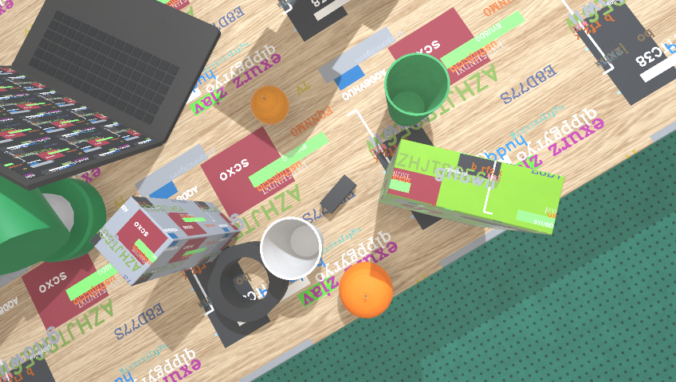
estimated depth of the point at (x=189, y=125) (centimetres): 56
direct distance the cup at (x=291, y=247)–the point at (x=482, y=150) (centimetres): 34
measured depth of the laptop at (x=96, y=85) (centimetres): 56
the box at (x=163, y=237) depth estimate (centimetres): 35
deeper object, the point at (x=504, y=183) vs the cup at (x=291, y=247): cup at (x=291, y=247)
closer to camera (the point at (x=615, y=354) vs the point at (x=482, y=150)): point at (x=482, y=150)
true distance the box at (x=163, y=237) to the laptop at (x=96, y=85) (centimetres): 39
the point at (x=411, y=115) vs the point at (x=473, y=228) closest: point at (x=411, y=115)
